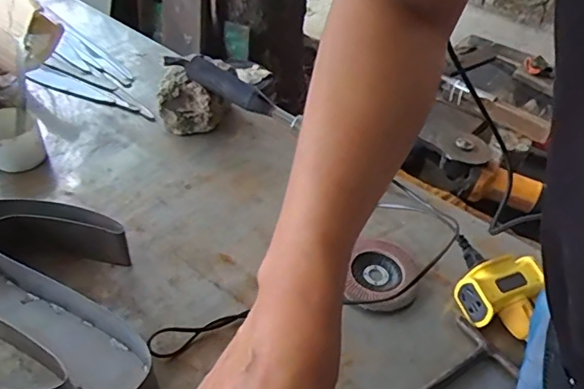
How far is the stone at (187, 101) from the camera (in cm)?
72.0
